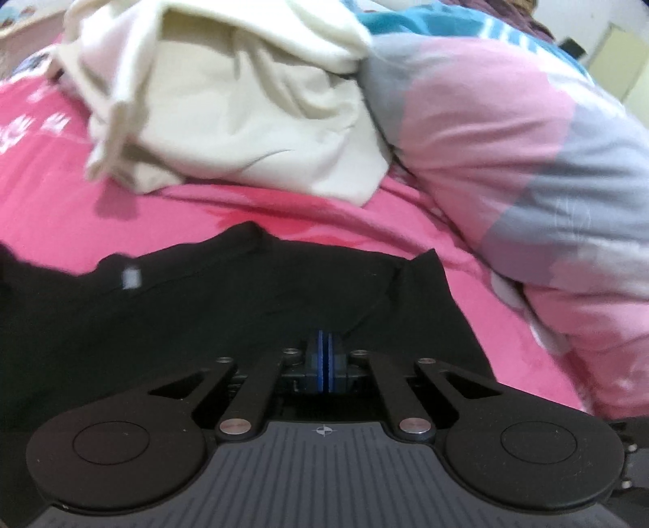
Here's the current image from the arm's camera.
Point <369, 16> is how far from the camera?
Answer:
about 12.6 inches
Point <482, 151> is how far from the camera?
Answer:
about 9.4 inches
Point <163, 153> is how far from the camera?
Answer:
about 7.7 inches
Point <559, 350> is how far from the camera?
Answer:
about 11.0 inches
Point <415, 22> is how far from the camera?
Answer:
about 11.4 inches
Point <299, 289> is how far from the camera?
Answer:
about 7.7 inches
